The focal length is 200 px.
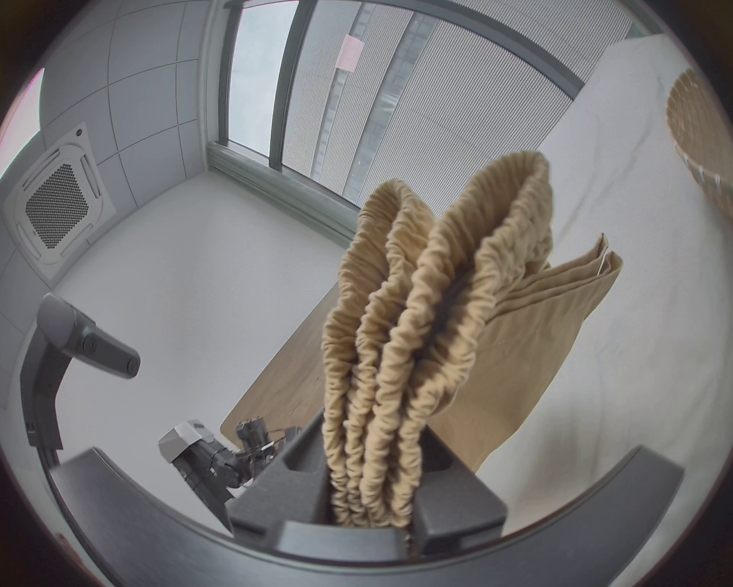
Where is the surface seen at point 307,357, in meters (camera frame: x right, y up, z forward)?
(-0.296, -0.320, 0.964)

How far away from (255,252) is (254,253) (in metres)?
0.017

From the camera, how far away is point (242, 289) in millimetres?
1073

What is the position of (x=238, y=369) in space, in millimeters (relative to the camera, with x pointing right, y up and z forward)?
(-642, -380, 863)

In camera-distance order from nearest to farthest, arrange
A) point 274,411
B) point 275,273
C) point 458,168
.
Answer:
point 274,411, point 458,168, point 275,273

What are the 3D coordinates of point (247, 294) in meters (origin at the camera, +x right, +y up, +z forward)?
(-0.699, 0.004, 1.074)

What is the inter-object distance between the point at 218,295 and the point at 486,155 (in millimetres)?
1681

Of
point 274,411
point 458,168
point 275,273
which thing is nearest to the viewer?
point 274,411

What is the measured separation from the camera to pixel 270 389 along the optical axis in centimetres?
84.3

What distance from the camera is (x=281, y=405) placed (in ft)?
2.649

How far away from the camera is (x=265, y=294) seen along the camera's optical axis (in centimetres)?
111.4

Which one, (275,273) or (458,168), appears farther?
(275,273)

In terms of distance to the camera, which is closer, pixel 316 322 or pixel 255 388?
pixel 255 388

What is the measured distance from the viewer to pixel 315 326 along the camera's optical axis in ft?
3.550

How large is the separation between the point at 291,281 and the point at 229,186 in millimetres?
1181

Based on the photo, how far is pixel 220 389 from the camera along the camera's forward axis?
2.562ft

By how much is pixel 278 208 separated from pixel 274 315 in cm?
91.4

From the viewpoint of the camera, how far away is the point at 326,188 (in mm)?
1430

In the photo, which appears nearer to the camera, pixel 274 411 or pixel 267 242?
pixel 274 411

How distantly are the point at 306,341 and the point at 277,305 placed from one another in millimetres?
288

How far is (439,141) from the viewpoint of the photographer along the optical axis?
892 mm

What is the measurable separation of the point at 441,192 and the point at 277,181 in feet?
3.878

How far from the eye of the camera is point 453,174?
3.224 ft
